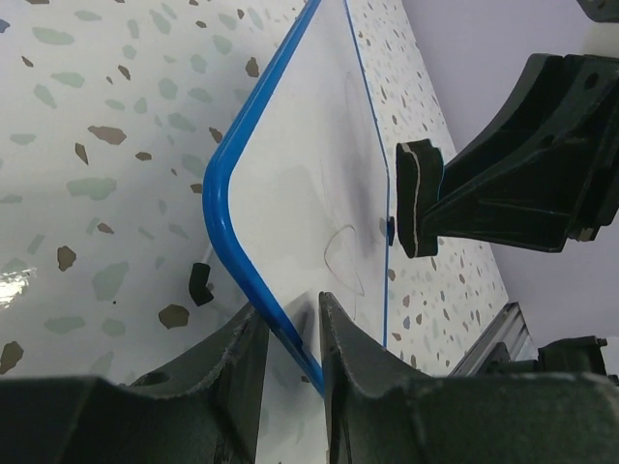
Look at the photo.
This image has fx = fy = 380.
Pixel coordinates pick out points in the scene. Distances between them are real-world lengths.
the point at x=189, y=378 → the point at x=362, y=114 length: 28 cm
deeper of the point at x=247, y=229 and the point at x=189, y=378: the point at x=247, y=229
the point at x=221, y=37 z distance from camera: 33 cm
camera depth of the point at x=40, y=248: 18 cm
